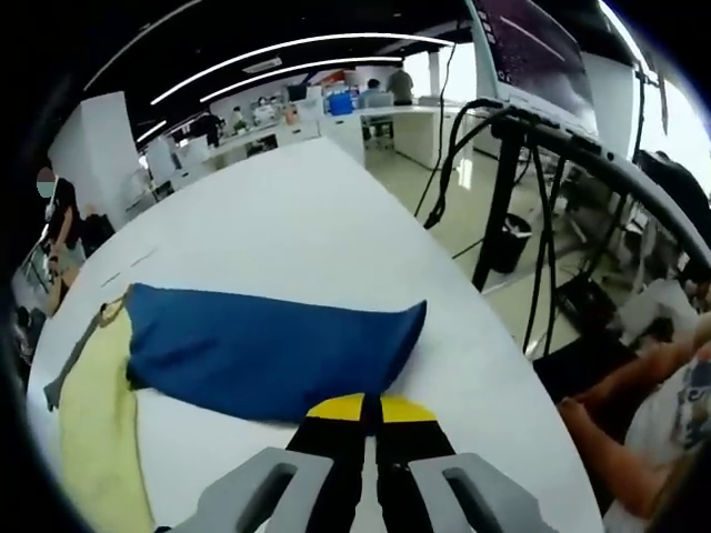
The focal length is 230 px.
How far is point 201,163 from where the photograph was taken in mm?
1647

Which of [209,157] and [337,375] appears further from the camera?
[209,157]

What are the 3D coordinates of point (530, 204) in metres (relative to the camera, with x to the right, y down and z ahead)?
(1.599, -0.779, 1.809)

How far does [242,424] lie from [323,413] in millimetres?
91

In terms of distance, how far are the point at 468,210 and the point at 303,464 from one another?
6.742ft

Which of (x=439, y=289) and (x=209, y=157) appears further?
(x=209, y=157)

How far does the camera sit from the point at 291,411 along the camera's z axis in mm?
131

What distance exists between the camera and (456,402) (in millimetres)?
128

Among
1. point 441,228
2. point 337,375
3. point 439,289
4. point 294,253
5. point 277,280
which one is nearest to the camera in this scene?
point 337,375

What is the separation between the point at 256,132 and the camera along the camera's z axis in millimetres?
1901

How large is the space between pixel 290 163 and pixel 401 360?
0.583m

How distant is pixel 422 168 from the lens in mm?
2552

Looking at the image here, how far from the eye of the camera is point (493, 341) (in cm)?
15.3

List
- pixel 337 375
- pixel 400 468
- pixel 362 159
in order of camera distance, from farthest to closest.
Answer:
1. pixel 362 159
2. pixel 337 375
3. pixel 400 468

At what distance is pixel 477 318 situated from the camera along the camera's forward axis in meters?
0.170

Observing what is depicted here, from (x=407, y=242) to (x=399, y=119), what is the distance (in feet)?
10.312

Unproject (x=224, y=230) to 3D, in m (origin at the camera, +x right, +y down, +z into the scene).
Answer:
(-0.230, -0.087, 0.324)

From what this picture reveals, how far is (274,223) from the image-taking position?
0.308 meters

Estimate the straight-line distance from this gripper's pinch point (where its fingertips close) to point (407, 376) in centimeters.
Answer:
2.3

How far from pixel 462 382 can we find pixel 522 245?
1.255m

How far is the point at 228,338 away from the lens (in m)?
0.177

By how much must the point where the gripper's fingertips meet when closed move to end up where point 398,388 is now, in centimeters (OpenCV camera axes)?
(0.9, 1.1, 1.1)

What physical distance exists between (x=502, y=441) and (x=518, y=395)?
0.110 ft

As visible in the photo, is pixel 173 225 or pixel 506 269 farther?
pixel 506 269

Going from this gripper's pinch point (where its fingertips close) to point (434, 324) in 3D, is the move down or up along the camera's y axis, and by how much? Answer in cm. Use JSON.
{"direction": "up", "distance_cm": 2.5}

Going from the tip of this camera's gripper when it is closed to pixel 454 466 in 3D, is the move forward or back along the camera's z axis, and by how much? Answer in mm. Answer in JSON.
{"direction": "back", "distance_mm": 77}

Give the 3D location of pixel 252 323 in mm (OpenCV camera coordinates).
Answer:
(-99, 34, 186)
